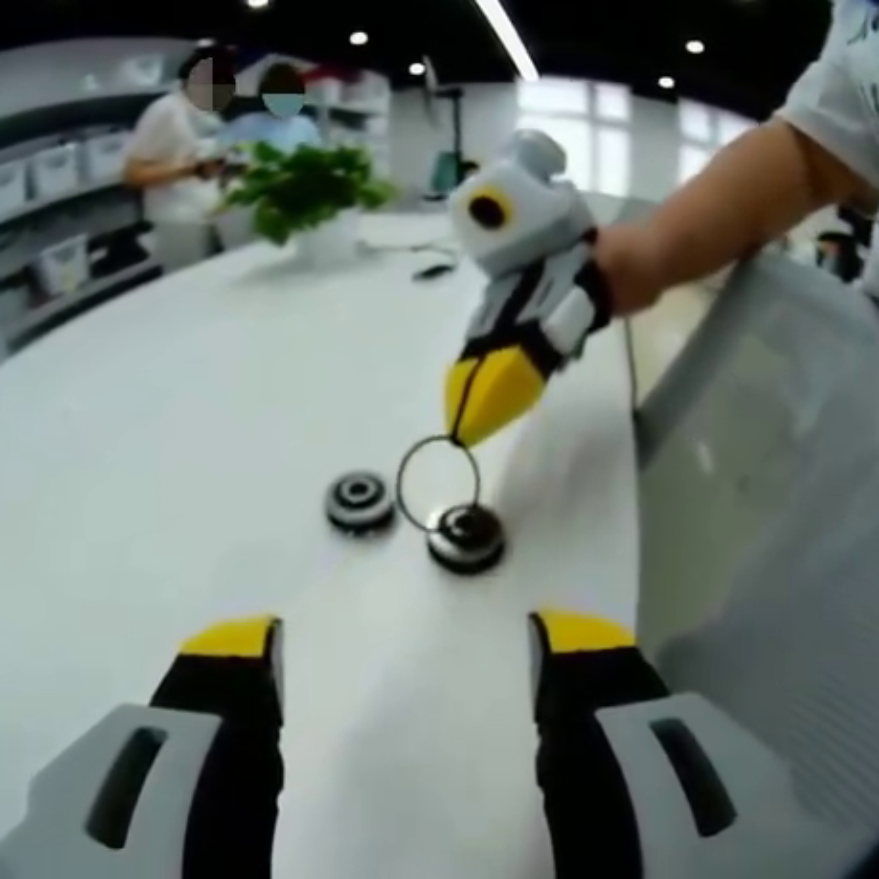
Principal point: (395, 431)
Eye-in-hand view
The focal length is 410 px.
**Where would the plant be in the camera's coordinate system (x right, y down, z forward)? Give x, y, z in millimetres.**
(-203, -480, 698)

**Estimate the offset from the camera to the small metal wheel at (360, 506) in millimetres, expressed along x right, y down, z forward.**
(-22, 43, 226)

